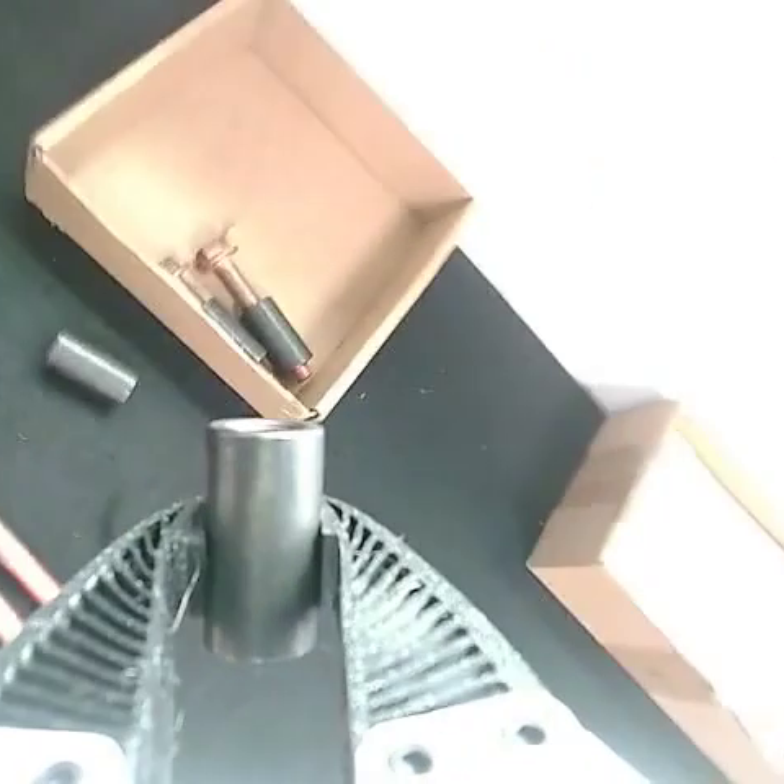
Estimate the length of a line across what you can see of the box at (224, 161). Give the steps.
True span ≈ 15.7 cm
Edge pixels: (124, 69), (397, 322)
Span in the image = √((397 - 124)² + (322 - 69)²) = 372 px
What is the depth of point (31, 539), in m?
0.30
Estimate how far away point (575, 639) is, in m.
0.41
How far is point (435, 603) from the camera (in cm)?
10.3
